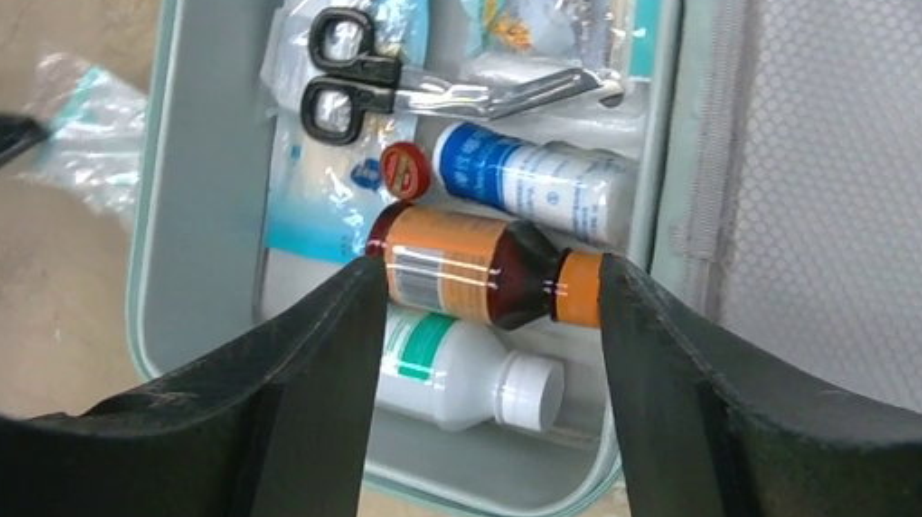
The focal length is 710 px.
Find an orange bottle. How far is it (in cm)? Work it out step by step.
Location: (470, 266)
Endpoints: (477, 320), (493, 218)
Apparent size = √((493 − 477)² + (320 − 218)²) = 103 px
Actual size ≈ 4.0 cm
Distance from the camera = focal length × actual size / apparent size = 710 × 4.0 / 103 = 27.6 cm
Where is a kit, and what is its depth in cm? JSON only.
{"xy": [848, 149], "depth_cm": 20.1}
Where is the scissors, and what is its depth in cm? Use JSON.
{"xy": [362, 84], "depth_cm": 31.5}
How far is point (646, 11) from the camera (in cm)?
27.5
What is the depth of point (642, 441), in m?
0.109
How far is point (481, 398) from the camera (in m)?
0.278
